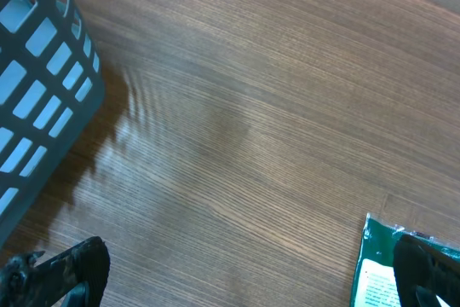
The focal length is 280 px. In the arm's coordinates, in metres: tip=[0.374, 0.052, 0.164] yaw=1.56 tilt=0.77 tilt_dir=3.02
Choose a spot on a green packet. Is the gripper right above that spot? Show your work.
Green packet: at (374, 292)
Where the gripper would land: (232, 244)
Offset right in the image ≈ 0.133 m
Offset up in the image ≈ -0.043 m
Image right, in the arm's axes = (cos(yaw), sin(yaw)) = (cos(1.56), sin(1.56)) = (0.011, 1.000)
Image up, in the arm's axes = (-sin(yaw), cos(yaw)) = (-1.000, 0.011)
Move = offset right × image right + offset up × image up = 0.133 × (0.011, 1.000) + (-0.043) × (-1.000, 0.011) = (0.044, 0.133) m
Target = tip + move = (0.374, 0.052) + (0.044, 0.133) = (0.418, 0.185) m
Distance to move = √(0.044² + 0.133²) = 0.140 m
Lined up (within 0.02 m)? 0.140 ≥ 0.02, so no
